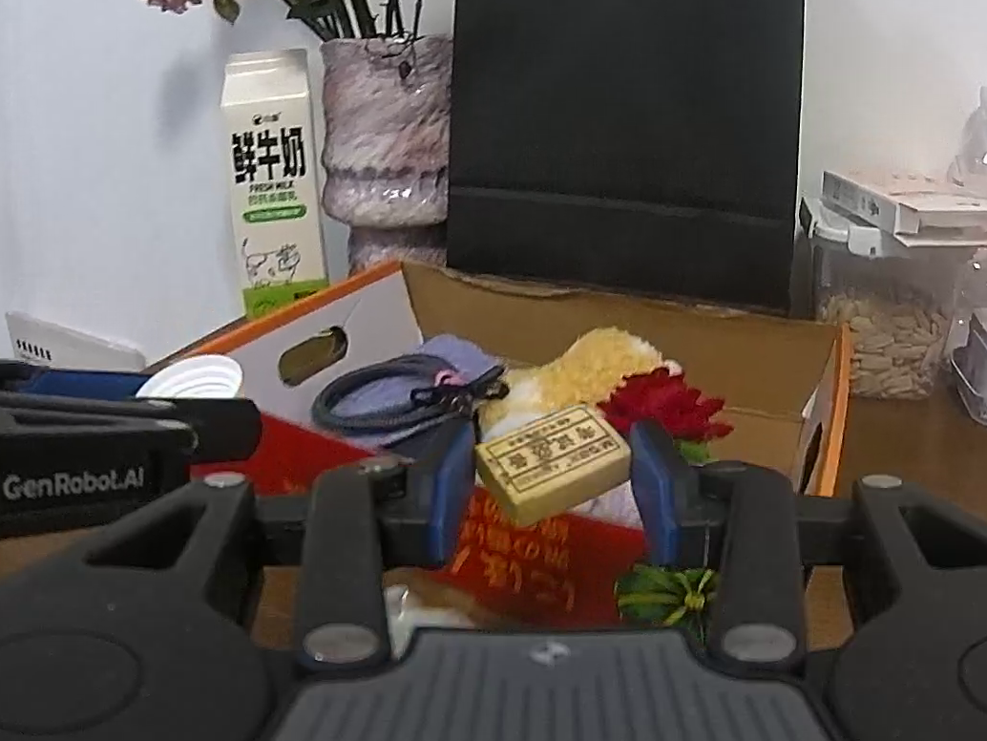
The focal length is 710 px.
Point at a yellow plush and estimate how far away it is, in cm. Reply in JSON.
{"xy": [596, 365], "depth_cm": 35.4}
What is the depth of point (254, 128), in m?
0.500
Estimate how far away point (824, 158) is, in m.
0.532
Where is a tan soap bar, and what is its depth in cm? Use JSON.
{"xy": [563, 460], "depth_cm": 14.2}
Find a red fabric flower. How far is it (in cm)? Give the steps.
Position in the image: (659, 395)
Edge pixels: (609, 398), (723, 409)
Apparent size = sqrt((723 - 609)^2 + (409 - 398)^2) = 115 px
Actual size: about 5.1 cm
Depth = focal length * actual size / apparent size = 710 * 5.1 / 115 = 31.5 cm
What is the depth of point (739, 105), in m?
0.431
